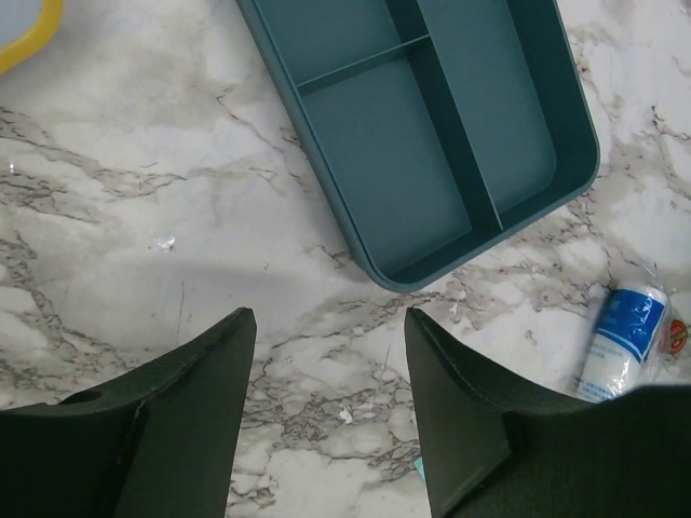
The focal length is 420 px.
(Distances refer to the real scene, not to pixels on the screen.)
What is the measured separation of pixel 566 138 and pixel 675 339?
175mm

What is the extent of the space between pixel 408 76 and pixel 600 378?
21.7 centimetres

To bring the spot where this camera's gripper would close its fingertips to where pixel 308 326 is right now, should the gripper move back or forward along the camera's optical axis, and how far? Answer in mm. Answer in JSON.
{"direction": "forward", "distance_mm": 69}

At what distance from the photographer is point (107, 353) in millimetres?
188

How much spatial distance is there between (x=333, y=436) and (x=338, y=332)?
0.187 ft

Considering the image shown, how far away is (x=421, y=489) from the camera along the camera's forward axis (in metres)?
0.25

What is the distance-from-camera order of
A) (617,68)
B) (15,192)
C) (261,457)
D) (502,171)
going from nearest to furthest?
(15,192), (261,457), (502,171), (617,68)

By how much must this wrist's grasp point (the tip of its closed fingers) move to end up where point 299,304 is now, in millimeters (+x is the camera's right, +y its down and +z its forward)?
(-19, 2, 67)

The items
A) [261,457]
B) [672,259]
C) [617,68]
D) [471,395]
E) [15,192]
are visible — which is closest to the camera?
[471,395]

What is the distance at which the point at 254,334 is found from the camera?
0.489 ft

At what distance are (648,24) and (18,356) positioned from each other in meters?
0.41

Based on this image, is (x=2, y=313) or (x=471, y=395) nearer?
(x=471, y=395)

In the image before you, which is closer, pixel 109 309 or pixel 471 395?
pixel 471 395

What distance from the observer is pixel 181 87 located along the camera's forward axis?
19.0cm

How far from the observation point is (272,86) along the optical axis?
0.666 feet

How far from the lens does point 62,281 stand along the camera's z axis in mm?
180

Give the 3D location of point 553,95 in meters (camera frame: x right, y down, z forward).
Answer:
(0.119, -0.098, 0.244)

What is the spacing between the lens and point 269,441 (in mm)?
217

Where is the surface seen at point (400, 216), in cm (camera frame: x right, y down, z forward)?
(2.7, -2.6, 22.8)

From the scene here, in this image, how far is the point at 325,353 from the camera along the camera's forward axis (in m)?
0.22

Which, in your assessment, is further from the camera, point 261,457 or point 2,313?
point 261,457

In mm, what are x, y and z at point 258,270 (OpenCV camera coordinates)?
(-44, 3, 208)

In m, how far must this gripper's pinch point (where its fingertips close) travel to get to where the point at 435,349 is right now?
0.05

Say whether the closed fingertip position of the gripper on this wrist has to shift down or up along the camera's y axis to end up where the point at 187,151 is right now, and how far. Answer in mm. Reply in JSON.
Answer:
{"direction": "up", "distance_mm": 70}

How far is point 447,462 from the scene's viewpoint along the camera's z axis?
0.09 meters

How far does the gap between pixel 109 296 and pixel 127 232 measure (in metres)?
0.03

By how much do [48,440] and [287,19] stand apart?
0.672ft
